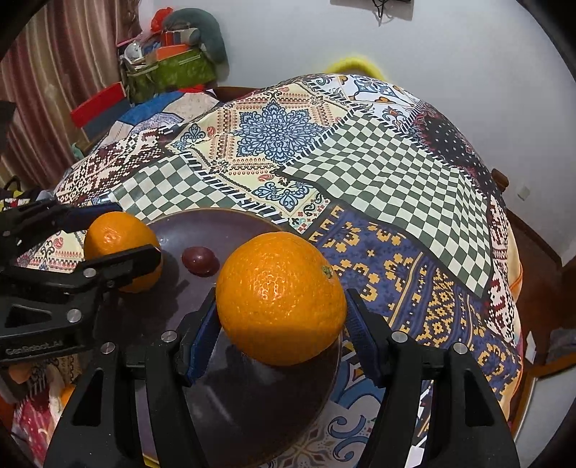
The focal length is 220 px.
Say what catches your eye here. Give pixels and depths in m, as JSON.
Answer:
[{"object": "orange", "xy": [281, 299], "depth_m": 0.081}, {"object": "small dark-red fruit", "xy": [200, 260], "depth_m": 0.152}, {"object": "dark plate", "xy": [252, 396], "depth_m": 0.108}]

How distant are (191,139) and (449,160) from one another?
39.8 cm

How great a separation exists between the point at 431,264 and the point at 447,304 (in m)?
0.04

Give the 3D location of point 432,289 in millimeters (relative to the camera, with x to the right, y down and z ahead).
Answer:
(125, 42, 151)

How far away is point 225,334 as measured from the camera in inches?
5.23

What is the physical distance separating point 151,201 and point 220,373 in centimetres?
18.5

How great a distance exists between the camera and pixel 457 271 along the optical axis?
16.5cm

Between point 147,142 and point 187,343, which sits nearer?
point 187,343

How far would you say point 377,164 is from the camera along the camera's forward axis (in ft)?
0.81

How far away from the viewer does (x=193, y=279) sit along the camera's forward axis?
0.16 metres

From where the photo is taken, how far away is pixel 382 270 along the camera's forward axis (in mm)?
164

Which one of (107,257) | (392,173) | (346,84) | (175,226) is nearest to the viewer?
(107,257)

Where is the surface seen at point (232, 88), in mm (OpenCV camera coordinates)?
(-189, -581, 701)

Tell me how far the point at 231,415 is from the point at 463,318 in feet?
0.61

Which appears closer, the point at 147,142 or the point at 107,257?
the point at 107,257

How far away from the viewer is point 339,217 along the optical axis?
0.20 m

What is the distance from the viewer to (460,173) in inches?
9.69

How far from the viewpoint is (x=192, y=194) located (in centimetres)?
21.6
